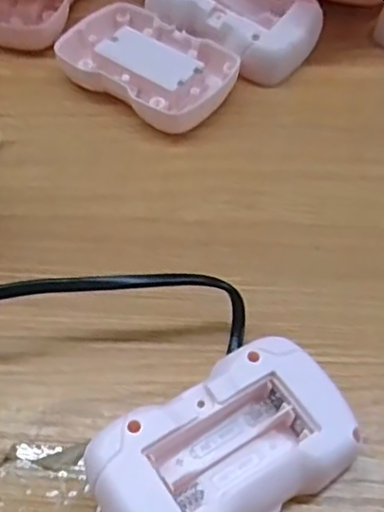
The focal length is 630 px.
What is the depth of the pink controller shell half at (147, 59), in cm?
31.8
